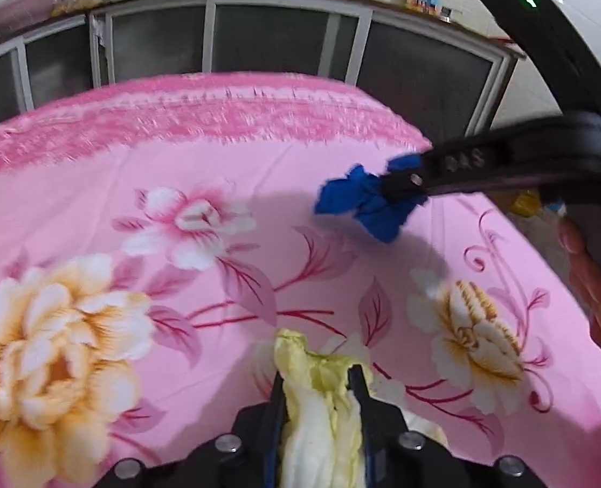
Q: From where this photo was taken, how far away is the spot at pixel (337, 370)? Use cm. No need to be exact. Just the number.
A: 11
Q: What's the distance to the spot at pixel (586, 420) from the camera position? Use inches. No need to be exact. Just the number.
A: 5
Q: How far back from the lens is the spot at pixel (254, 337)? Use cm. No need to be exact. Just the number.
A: 16
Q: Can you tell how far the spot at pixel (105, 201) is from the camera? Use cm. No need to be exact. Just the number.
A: 22
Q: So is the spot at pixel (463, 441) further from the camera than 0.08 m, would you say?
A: Yes.
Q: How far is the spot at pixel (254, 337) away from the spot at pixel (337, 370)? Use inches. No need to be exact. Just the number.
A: 2
